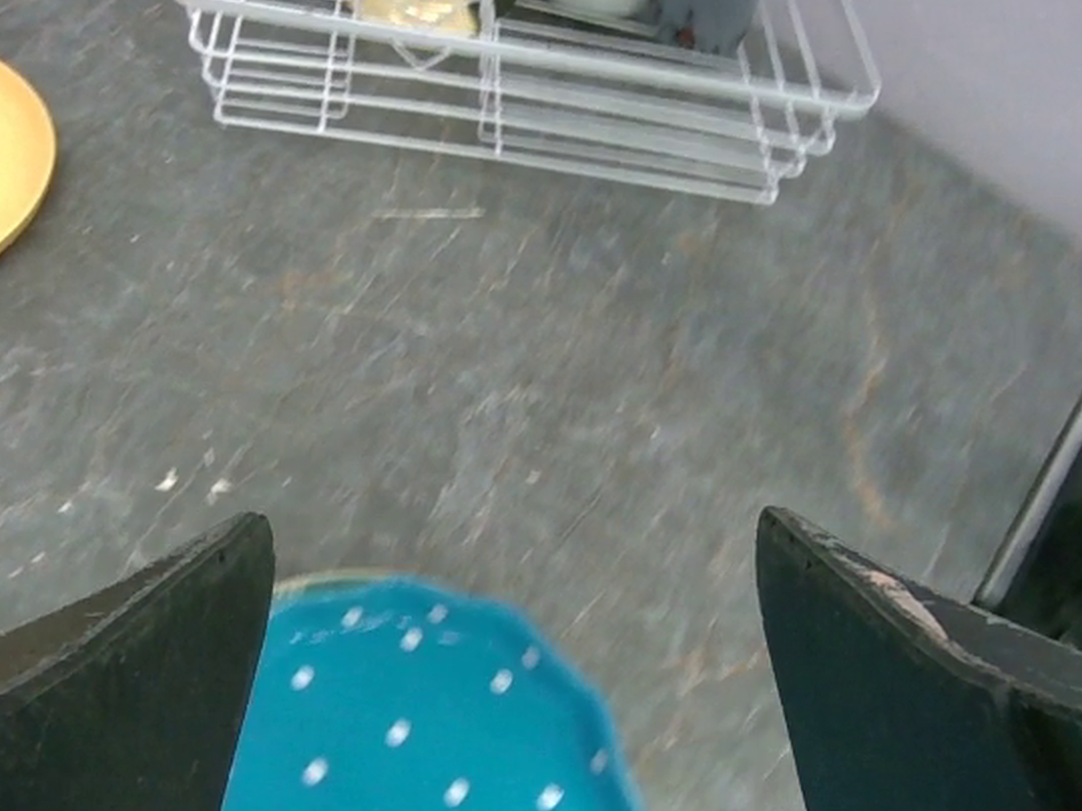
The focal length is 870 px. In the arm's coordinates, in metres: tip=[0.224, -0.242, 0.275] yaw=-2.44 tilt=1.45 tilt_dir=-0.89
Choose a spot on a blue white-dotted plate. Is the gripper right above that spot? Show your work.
Blue white-dotted plate: pixel (428, 775)
Where the gripper would land: (414, 781)
Gap right in the image ~ 0.006 m
Gap up in the image ~ 0.002 m
Image right, in the arm's axes = (cos(yaw), sin(yaw)) = (cos(-2.44), sin(-2.44)) = (-0.764, -0.645)
Image up, in the arm's axes = (-sin(yaw), cos(yaw)) = (0.645, -0.764)
Move = gap right * image right + gap up * image up = 0.006 * (-0.764, -0.645) + 0.002 * (0.645, -0.764) = (-0.003, -0.005) m
New position = tip + move = (0.224, -0.242) + (-0.003, -0.005) = (0.221, -0.247) m
Length of the move = sqrt((-0.003)**2 + (-0.005)**2) = 0.006 m
Lined up (within 0.02 m)? 0.006 < 0.02, so yes
